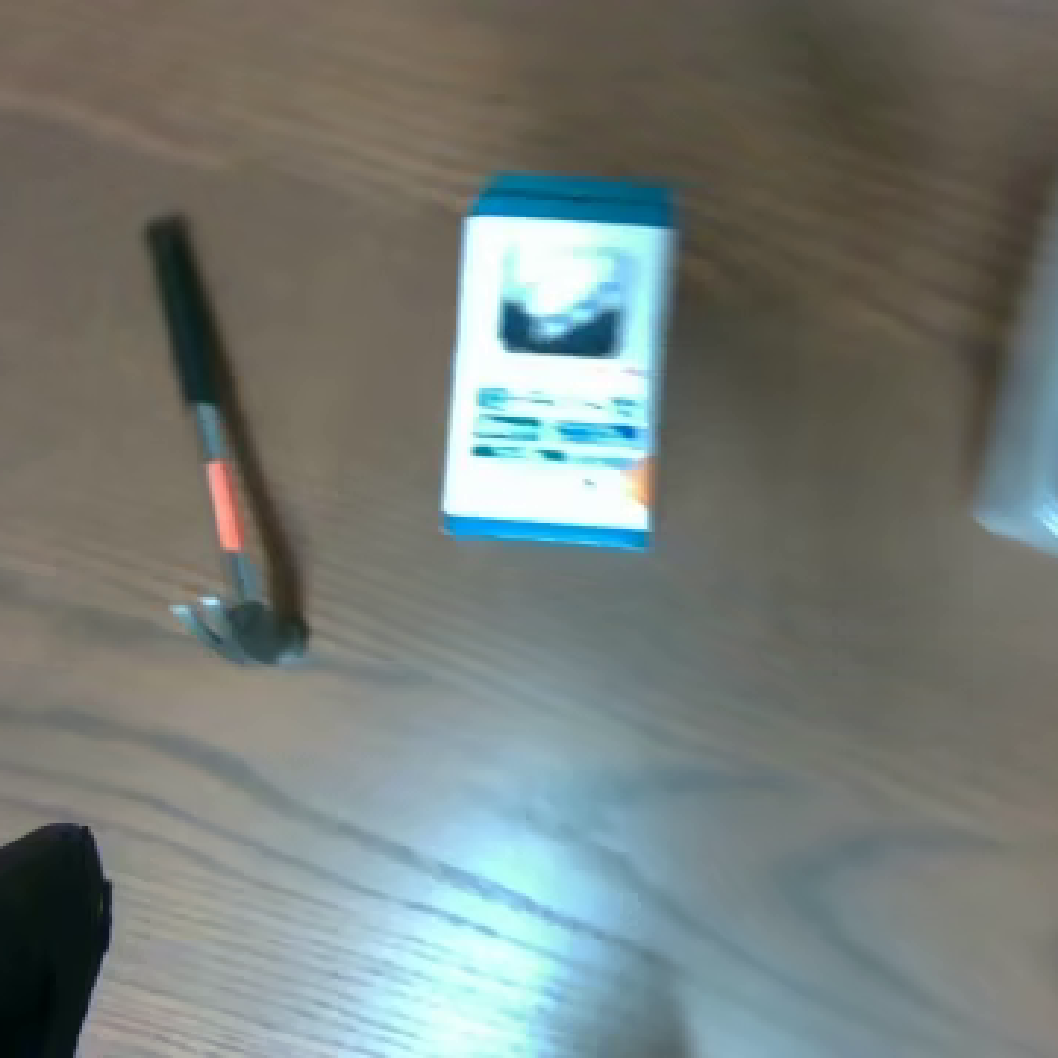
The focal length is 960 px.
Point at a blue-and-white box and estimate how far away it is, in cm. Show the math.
Pixel: (565, 292)
Edge pixels: (545, 540), (574, 179)
Span in the image = √((574 − 545)² + (540 − 179)²) = 362 px
Actual span ≈ 14.6 cm
Depth = focal length × actual span ÷ span in the image = 960 × 14.6 ÷ 362 = 38.7 cm
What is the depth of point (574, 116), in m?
0.394
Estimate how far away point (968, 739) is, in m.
0.373
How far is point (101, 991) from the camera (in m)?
0.372
